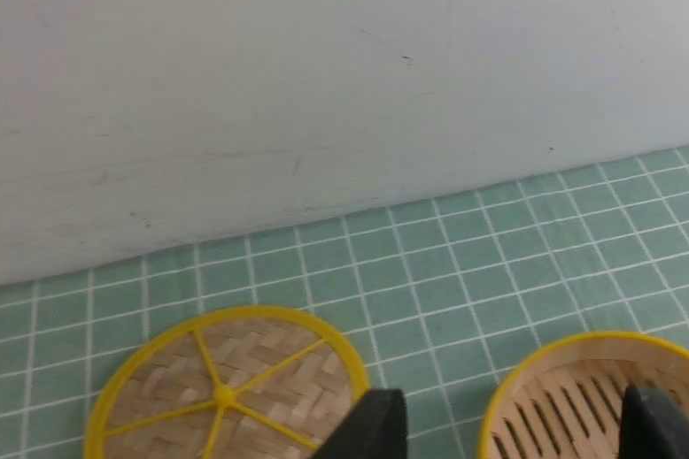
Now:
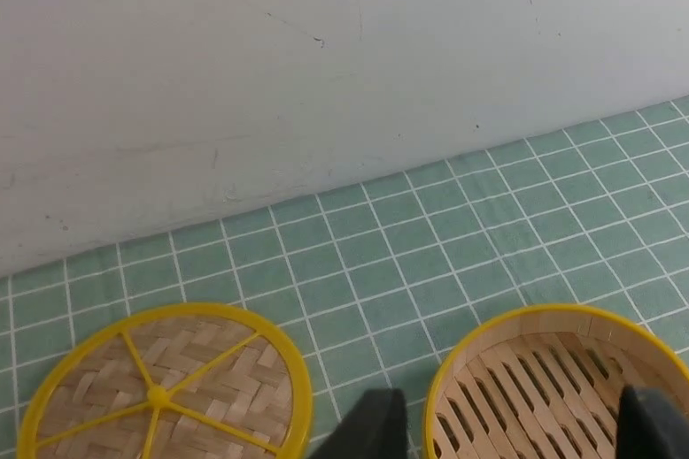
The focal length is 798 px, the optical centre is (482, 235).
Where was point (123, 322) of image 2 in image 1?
[196, 320]
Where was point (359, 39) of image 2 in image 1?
[438, 58]
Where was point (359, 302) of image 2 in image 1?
[422, 315]
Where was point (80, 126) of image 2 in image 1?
[168, 130]
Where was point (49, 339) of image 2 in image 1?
[124, 331]
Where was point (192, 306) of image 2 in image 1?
[262, 309]
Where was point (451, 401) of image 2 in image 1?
[507, 421]
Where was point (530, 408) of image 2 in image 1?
[586, 434]
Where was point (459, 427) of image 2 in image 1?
[513, 448]
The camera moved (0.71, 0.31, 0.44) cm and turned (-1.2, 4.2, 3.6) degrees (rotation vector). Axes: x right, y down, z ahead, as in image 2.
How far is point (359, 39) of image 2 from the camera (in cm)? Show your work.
Match in image 1: (438, 58)
Lens distortion: small
Corrected for the turn = (438, 58) rotated by (1.2, -4.2, -3.6) degrees = (367, 44)
Disparity in x = 367 - 359 = 8 px, too small to triangulate
Depth ≈ 72.6 cm
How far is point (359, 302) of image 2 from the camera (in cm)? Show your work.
Match in image 1: (422, 315)
Lens distortion: small
Corrected for the turn = (422, 315) rotated by (1.2, -4.2, -3.6) degrees = (368, 304)
Disparity in x = 368 - 359 = 9 px, too small to triangulate
Depth ≈ 75.4 cm
